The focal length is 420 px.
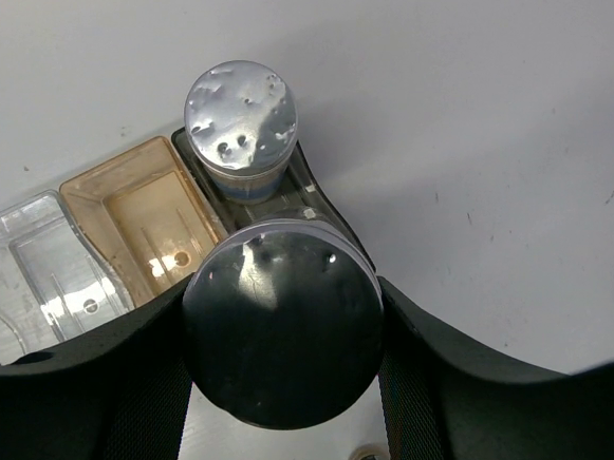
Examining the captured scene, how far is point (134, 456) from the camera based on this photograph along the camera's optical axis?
88mm

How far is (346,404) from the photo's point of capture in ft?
0.36

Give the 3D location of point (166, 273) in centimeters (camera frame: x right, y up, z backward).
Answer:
(-11.7, -3.6, -34.2)

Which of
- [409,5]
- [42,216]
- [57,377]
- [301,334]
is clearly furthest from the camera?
[409,5]

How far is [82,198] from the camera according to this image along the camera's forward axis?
0.940 ft

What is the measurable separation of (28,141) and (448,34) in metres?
0.38

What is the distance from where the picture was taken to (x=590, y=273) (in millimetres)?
389

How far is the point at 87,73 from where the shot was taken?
340 mm

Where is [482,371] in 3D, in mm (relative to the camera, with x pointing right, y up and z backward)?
(28, -23, -66)

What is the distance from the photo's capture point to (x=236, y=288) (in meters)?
0.10

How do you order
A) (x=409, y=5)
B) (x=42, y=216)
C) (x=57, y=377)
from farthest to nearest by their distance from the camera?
1. (x=409, y=5)
2. (x=42, y=216)
3. (x=57, y=377)

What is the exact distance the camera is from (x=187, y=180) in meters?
0.32

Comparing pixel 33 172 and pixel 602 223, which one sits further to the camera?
pixel 602 223

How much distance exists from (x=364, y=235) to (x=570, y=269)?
0.660 feet

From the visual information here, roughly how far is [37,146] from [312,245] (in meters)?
0.33

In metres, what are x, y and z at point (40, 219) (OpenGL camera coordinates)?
(-0.216, 0.008, -0.331)

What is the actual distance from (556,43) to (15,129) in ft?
1.61

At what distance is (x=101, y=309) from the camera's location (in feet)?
1.10

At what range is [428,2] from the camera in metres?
0.38

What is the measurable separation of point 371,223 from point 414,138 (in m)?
0.09

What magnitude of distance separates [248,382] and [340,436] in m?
0.29

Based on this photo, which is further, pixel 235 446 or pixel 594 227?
pixel 594 227
